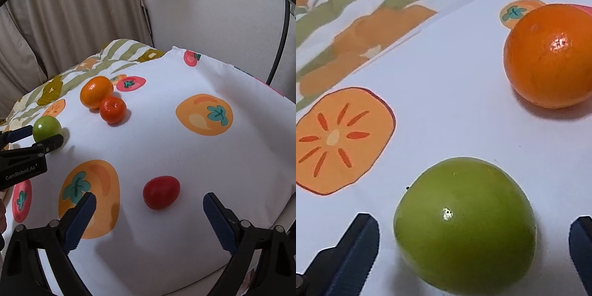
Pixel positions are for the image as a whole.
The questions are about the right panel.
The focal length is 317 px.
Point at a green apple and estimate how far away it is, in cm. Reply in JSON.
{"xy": [465, 226], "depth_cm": 9.6}
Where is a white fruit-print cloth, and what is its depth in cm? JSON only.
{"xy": [529, 152], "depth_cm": 16.5}
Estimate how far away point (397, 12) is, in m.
0.567
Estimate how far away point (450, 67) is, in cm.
21.4
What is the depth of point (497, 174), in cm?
11.2
